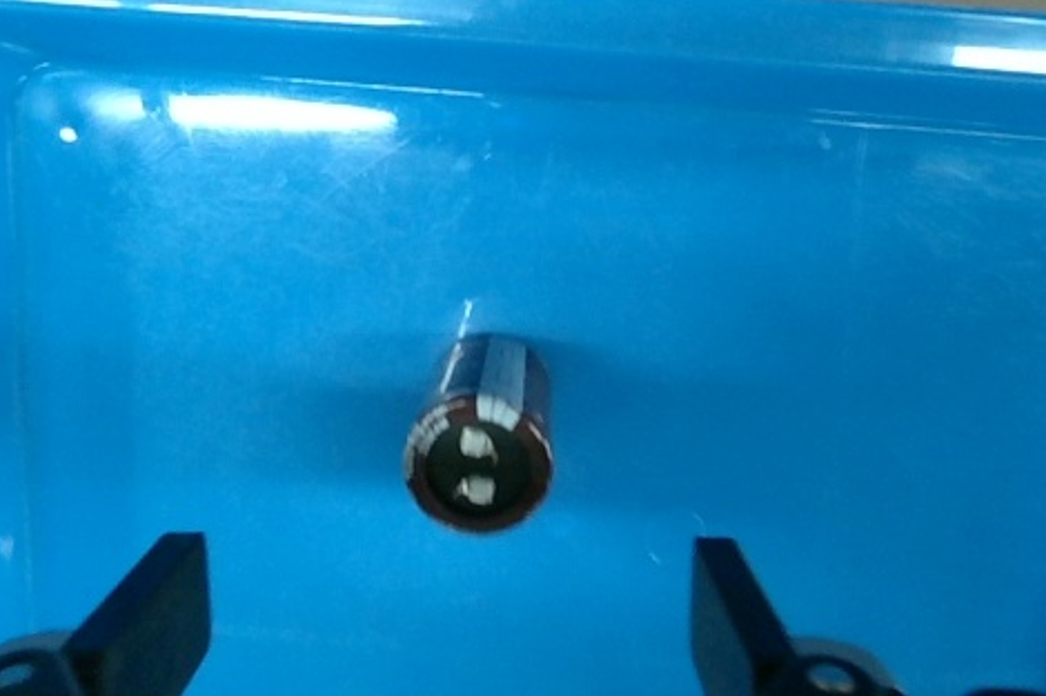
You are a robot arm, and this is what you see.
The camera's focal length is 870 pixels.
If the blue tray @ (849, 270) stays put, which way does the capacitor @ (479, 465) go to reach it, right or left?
right
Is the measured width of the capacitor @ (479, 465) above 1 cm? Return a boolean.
true
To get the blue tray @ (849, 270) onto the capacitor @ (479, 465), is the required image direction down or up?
down
